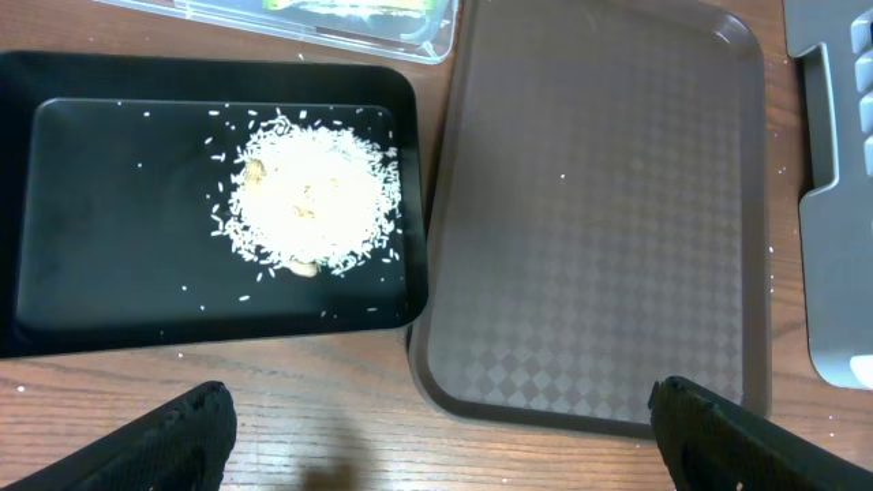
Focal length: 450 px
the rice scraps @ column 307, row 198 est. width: 11.9 centimeters
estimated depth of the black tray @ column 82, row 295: 28.6 centimeters
